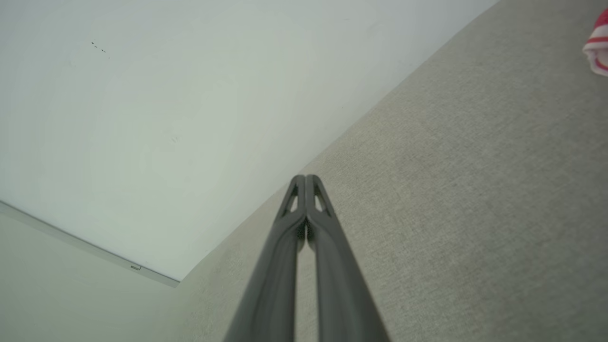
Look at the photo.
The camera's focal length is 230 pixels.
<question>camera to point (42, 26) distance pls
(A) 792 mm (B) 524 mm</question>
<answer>B</answer>
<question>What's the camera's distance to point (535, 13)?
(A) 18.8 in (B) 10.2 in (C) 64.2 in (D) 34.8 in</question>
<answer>B</answer>
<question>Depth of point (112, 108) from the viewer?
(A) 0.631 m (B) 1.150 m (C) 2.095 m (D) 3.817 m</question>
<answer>A</answer>
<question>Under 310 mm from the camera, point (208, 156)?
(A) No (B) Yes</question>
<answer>A</answer>
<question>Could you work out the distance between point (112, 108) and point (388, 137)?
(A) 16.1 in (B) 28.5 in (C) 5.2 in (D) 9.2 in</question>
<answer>B</answer>
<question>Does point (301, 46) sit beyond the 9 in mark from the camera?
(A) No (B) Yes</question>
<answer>B</answer>
